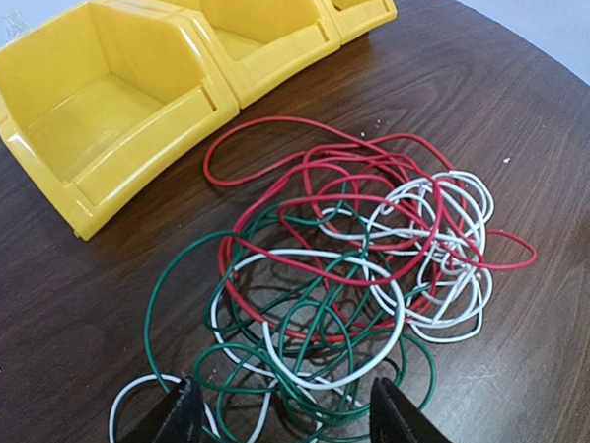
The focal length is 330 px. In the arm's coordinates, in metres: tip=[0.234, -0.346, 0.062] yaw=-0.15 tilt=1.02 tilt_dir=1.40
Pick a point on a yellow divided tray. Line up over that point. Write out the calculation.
Yellow divided tray: at (109, 92)
Where the gripper would land: (281, 404)
Offset right in the picture ≈ -0.152 m
Offset up in the picture ≈ 0.222 m
Picture right, in the arm's axes = (cos(yaw), sin(yaw)) = (cos(-0.15), sin(-0.15)) = (0.989, -0.149)
Picture up, in the arm's axes = (-sin(yaw), cos(yaw)) = (0.149, 0.989)
Move = offset right * picture right + offset up * picture up = -0.152 * (0.989, -0.149) + 0.222 * (0.149, 0.989) = (-0.117, 0.242) m
Goal = tip + move = (0.234, -0.346) + (-0.117, 0.242) = (0.117, -0.104) m
Length of the move = sqrt((-0.117)^2 + 0.242^2) = 0.269 m
Already lined up (within 0.02 m)? 0.269 >= 0.02, so no
